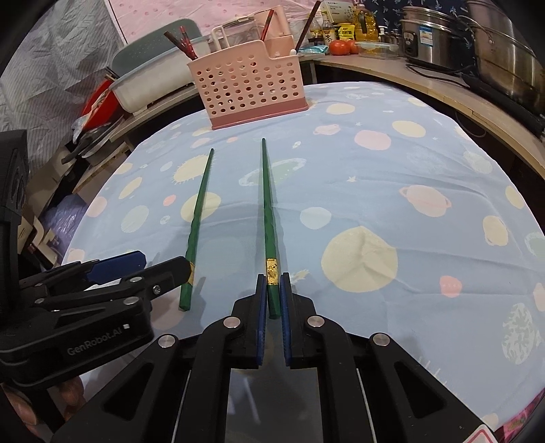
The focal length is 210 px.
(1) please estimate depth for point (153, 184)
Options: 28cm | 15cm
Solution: 28cm
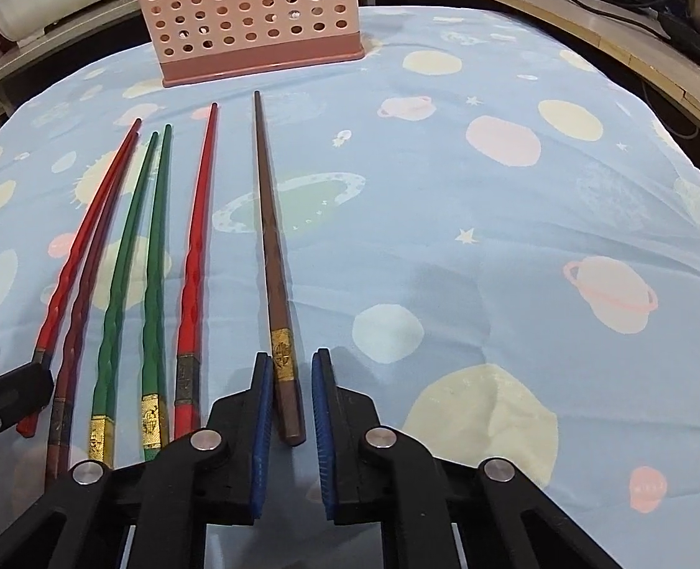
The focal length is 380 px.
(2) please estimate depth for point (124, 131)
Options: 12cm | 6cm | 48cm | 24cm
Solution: 24cm
